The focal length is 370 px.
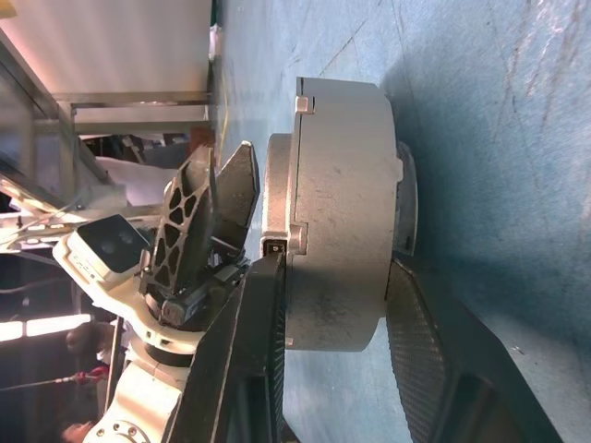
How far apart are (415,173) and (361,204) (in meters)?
0.04

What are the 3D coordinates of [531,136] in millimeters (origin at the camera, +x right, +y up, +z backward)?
(54, 20, -82)

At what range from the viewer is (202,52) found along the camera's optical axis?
0.87 m

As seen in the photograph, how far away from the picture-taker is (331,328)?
9.5cm

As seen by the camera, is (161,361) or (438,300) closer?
(438,300)

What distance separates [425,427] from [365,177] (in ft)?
0.17

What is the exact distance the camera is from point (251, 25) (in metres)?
0.38

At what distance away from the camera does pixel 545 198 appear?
3.17 inches

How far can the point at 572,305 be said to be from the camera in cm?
7.6

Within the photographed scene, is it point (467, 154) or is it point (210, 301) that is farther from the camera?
point (210, 301)

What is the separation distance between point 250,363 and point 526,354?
69 millimetres

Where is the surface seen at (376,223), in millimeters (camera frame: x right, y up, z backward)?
(20, 0, -86)

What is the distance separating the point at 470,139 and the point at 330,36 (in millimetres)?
118

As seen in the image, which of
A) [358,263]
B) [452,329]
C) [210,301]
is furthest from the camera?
[210,301]

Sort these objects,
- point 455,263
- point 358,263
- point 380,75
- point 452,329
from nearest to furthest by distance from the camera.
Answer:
point 452,329, point 358,263, point 455,263, point 380,75

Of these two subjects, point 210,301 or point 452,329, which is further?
point 210,301

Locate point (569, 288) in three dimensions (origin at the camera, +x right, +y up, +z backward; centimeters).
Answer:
(5.8, -1.4, -7.7)

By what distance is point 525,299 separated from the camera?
0.283 ft

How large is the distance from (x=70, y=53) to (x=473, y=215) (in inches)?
39.31

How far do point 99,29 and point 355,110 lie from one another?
910mm

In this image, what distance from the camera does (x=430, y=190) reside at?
0.383ft

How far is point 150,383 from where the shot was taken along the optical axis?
216mm

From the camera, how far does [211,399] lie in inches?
2.26
